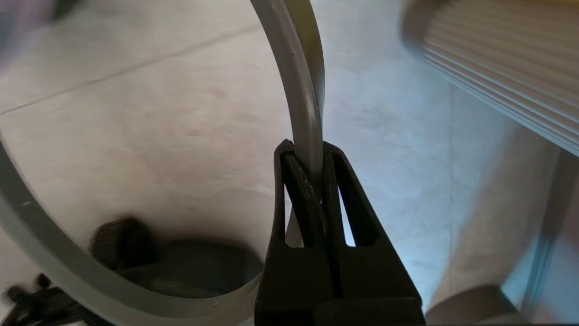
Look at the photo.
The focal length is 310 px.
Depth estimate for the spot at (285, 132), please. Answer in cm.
Depth: 60 cm.
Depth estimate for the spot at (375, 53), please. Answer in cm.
Depth: 53 cm.
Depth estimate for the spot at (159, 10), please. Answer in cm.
Depth: 46 cm.
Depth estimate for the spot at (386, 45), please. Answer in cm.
Depth: 53 cm.
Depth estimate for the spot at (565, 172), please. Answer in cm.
Depth: 71 cm.
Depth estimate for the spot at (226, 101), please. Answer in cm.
Depth: 55 cm.
